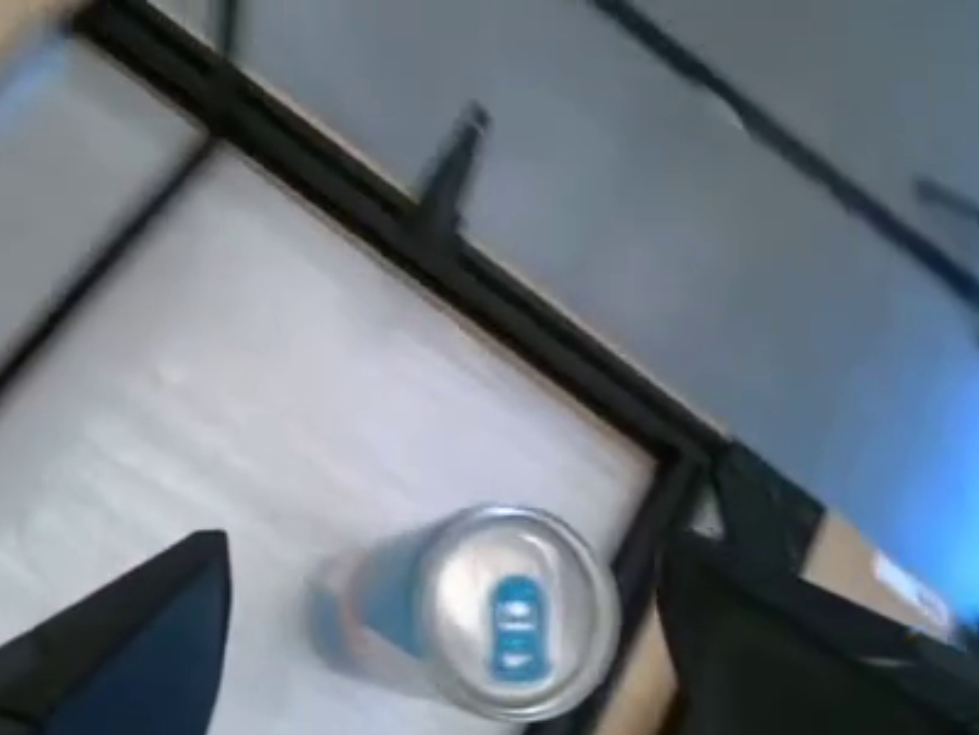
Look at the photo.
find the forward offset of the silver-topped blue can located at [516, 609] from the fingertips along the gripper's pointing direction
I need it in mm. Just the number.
66
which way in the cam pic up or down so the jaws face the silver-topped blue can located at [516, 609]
down
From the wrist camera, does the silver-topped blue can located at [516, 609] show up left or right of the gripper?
right
